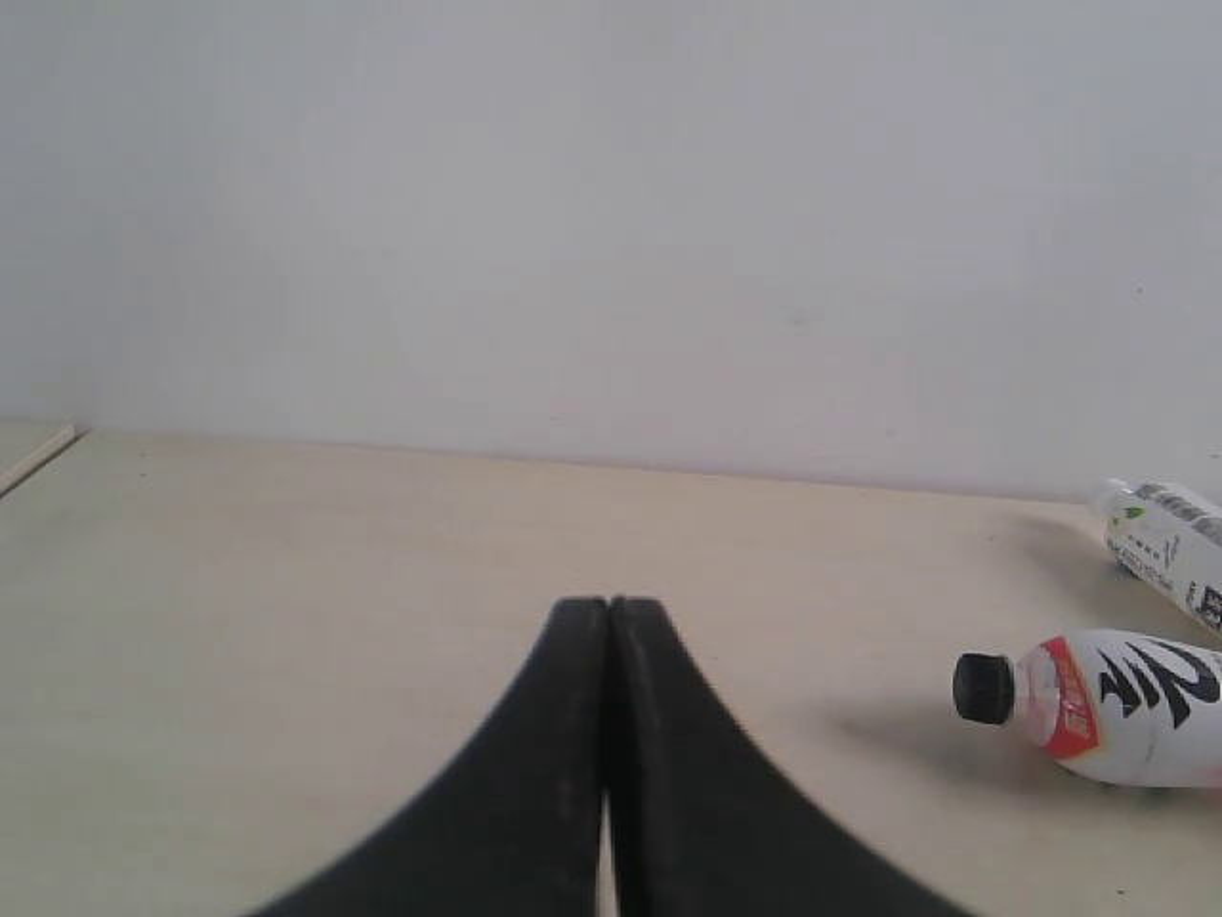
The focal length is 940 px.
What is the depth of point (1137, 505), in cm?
61.0
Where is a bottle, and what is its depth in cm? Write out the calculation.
Location: (1121, 705)
Edges: (1087, 631), (1087, 776)
Size in pixels = 776 - 631 = 145 px
True size ≈ 6.1 cm
Depth = focal length · true size / size in pixels = 940 · 6.1 / 145 = 39.5 cm
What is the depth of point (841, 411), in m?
0.701
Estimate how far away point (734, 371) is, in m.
0.688
